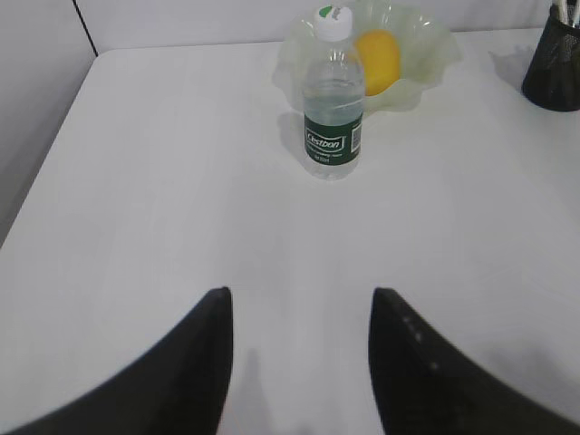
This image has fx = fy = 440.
> How far ahead of your fingertips is the bottle, counting only the way the gripper faces?
A) 17.6 cm
B) 53.1 cm
C) 30.6 cm
D) 92.1 cm
C
> With respect to the gripper, is the bottle located on the left or on the right?
A) right
B) left
A
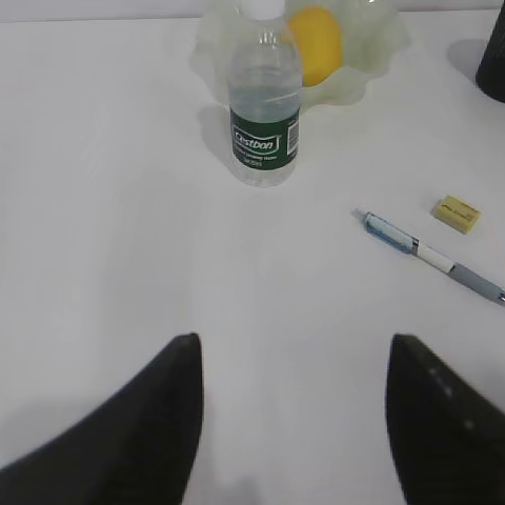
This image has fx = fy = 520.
> How far ahead of your fingertips is the yellow eraser seen at (x=461, y=216), counting only the way the gripper faces?
A) 31.9 cm
B) 70.0 cm
A
> With respect to the gripper, is the yellow eraser seen at (x=461, y=216) located on the left or on the right?
A) left
B) right
B
